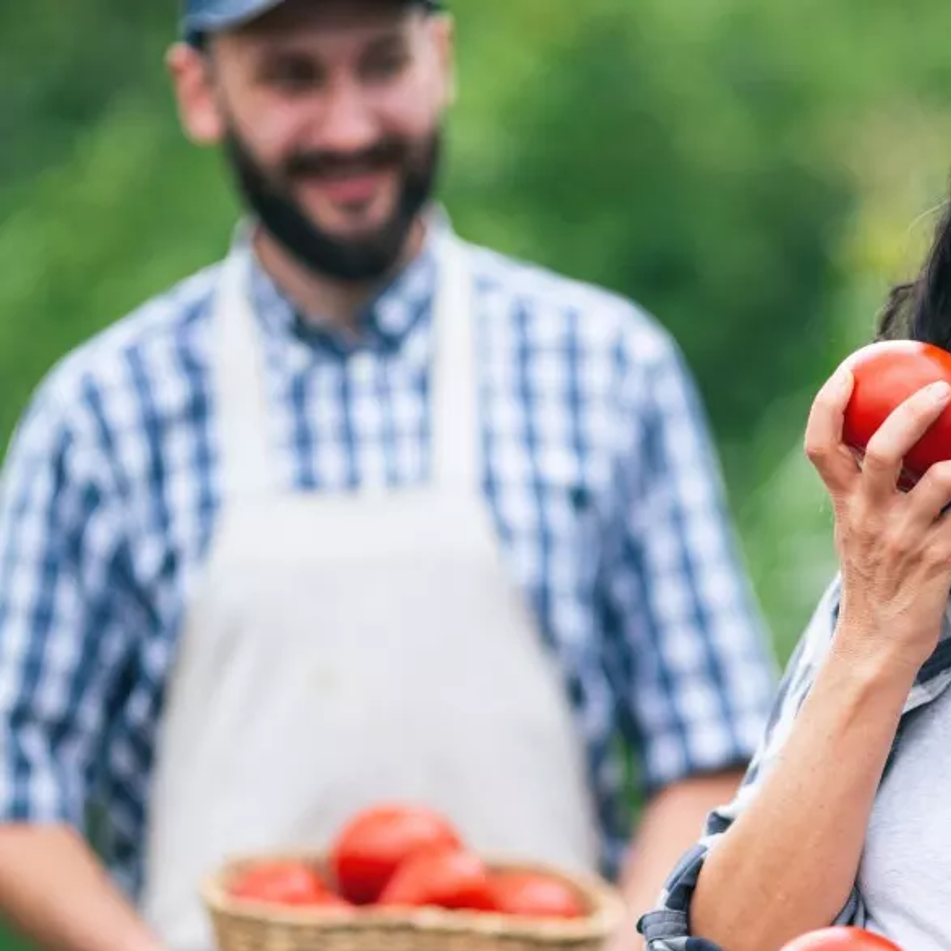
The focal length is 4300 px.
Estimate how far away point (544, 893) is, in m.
2.944
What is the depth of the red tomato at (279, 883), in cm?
293.5
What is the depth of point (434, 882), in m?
2.915
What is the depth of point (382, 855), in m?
2.969
